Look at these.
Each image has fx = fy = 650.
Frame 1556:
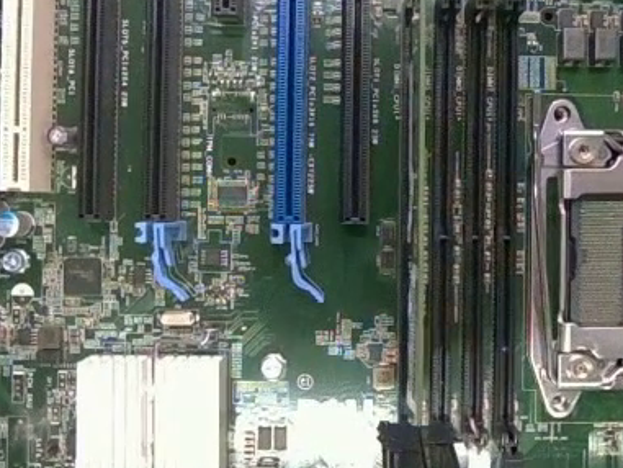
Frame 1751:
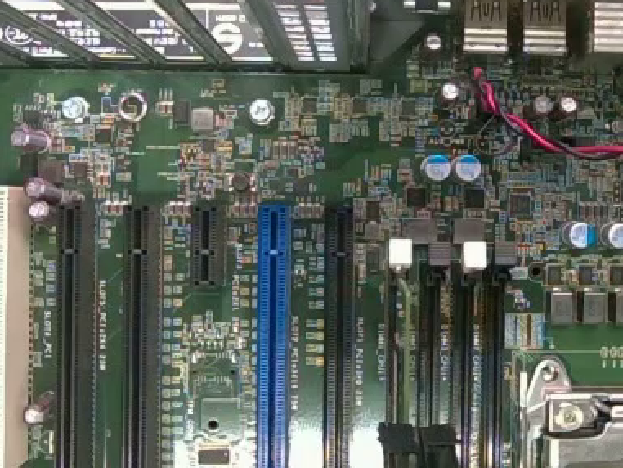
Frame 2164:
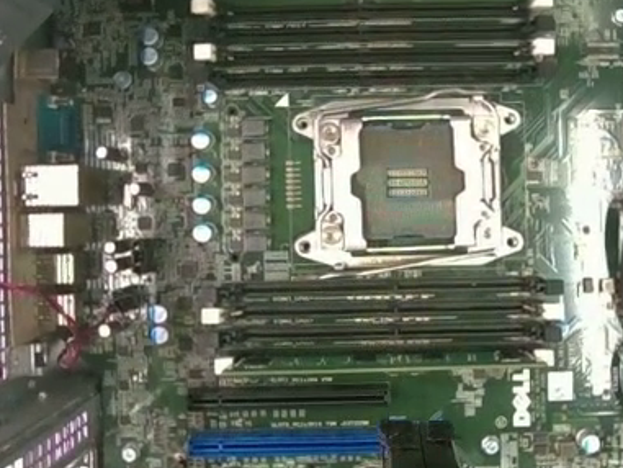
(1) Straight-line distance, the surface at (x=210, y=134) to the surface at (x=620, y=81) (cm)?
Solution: About 19.1 cm, straight-line.
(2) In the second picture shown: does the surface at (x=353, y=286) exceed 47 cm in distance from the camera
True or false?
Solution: False
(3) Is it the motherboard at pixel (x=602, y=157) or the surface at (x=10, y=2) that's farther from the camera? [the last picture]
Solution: The motherboard at pixel (x=602, y=157) is farther.
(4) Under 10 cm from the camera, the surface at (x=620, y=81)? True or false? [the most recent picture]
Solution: False
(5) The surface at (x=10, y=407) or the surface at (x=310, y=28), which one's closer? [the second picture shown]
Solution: It's the surface at (x=310, y=28).
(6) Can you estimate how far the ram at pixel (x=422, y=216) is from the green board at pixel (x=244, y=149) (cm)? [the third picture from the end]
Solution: My estimate is 6.2 cm.
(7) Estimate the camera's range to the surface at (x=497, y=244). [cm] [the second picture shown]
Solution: Somewhere near 18.6 cm.
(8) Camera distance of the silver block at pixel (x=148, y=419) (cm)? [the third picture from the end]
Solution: The camera is 20.9 cm from the silver block at pixel (x=148, y=419).
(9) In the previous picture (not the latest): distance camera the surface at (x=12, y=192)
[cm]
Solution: Somewhere near 20.4 cm.
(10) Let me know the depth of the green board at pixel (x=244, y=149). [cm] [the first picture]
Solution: Maybe 21.3 cm.
